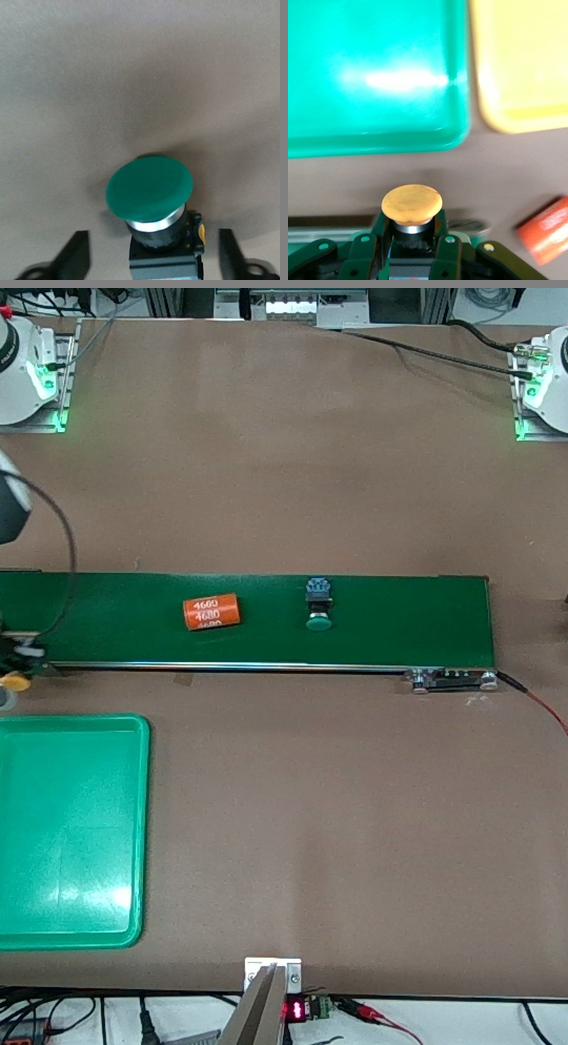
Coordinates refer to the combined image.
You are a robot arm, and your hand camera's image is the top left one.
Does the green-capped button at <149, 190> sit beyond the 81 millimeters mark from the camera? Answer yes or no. yes
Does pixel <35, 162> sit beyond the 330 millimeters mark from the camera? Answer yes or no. no
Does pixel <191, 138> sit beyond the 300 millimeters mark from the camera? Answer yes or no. no
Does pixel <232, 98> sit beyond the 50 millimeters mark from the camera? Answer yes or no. yes
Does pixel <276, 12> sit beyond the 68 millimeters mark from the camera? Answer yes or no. yes
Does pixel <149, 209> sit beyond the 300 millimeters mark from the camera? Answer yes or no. no
